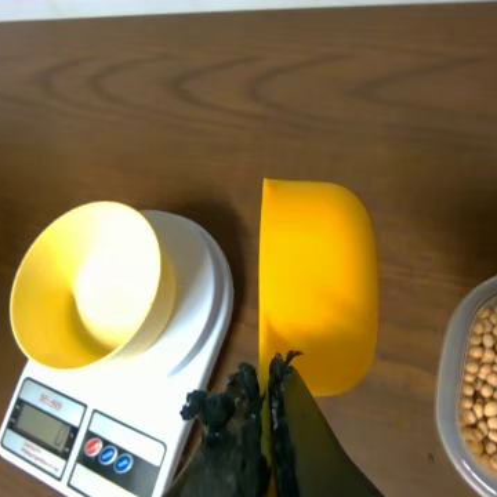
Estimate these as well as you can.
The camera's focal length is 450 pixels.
Which way the display at 36,423 moves to reach the yellow scoop at 318,254, left or right in the image: right.
Which way the yellow scoop at 318,254 moves to reach the scale at 94,428, left or right in the image: left.
the depth move for the yellow scoop at 318,254 to reach the display at 36,423, relative to the camera, is farther
Considering only the image's vertical axis, the way the yellow scoop at 318,254 lies from the display at 36,423 is up.
In image terms, the vertical direction the yellow scoop at 318,254 must move to reach the scale at 94,428 is down.
